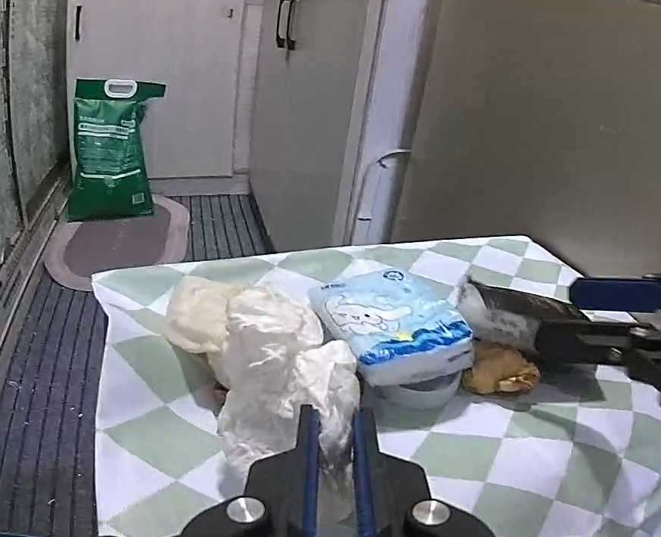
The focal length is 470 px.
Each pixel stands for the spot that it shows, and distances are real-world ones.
Between pixel (438,401) and pixel (431,125), what's the distance?
About 16.1 inches apart.
How far off is pixel (440,235) from whoever took this picture?
It's 20.5 inches away.
Give me the depth of pixel (438,401).
I'd estimate 7.4 inches.
Can you tell how far pixel (377,153) is from the camera?
Its depth is about 24.0 inches.
Say which is more distant from the camera: pixel (431,125) or pixel (391,443).
Pixel (431,125) is deeper.
how far pixel (441,381) from pixel (377,153)
The distance is about 18.4 inches.
What's the distance from my viewpoint to pixel (441,381)?
I'd estimate 7.5 inches.
